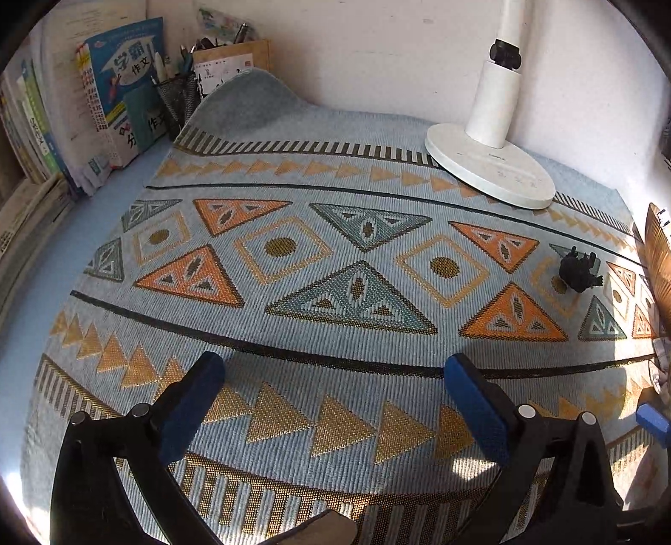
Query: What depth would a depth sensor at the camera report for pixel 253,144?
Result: 24.5cm
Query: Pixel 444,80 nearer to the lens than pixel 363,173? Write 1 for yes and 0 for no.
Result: 0
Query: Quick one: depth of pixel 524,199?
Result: 17.8cm
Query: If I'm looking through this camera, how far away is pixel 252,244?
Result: 15.5cm
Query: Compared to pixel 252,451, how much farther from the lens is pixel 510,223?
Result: 8.9cm
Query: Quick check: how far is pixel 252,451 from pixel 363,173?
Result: 20.4cm
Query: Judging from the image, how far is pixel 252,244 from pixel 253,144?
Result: 15.4cm
